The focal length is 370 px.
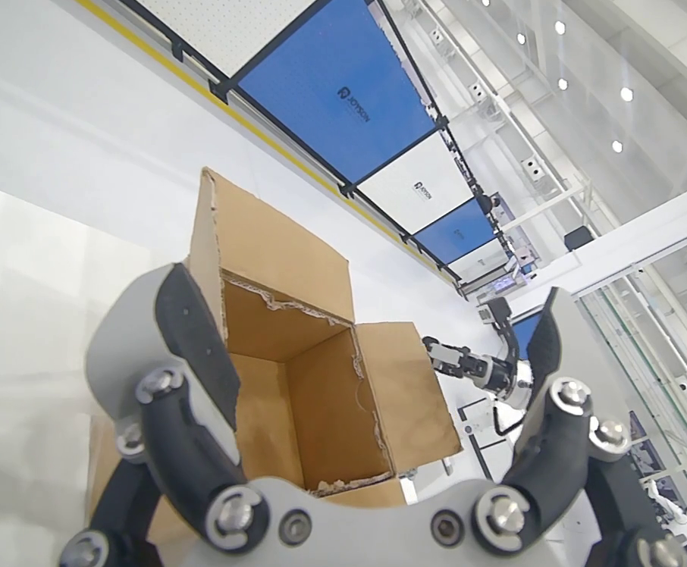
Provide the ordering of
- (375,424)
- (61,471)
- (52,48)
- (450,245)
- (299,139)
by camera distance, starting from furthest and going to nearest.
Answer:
(450,245)
(299,139)
(52,48)
(375,424)
(61,471)

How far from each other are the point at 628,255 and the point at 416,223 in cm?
328.4

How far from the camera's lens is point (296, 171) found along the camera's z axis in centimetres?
266.2

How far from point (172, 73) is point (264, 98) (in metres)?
0.592

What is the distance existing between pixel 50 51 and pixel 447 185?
314.6 centimetres

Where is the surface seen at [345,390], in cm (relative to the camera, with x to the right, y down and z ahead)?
(0.4, 16.5, 56.5)

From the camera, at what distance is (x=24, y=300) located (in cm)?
39.1

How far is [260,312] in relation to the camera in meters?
0.496

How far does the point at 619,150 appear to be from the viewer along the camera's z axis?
5.931 m

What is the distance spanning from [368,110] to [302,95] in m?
0.521

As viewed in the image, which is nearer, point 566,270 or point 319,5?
point 319,5

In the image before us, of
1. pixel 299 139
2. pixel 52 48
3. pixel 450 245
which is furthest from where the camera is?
pixel 450 245

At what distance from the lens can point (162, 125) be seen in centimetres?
169.4

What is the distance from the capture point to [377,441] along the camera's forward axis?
51.2 cm

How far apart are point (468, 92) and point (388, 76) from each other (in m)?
4.949

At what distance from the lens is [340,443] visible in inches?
21.71

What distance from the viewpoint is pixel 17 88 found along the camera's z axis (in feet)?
3.865

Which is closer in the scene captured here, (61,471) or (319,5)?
(61,471)

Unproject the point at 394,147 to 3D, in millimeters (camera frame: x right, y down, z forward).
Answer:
(436, -1156, 3014)

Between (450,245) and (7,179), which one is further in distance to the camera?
(450,245)

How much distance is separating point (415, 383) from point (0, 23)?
182.6cm

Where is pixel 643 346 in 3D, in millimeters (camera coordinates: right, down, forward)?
(5221, 1105, 5848)

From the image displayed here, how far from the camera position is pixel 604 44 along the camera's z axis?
17.673ft
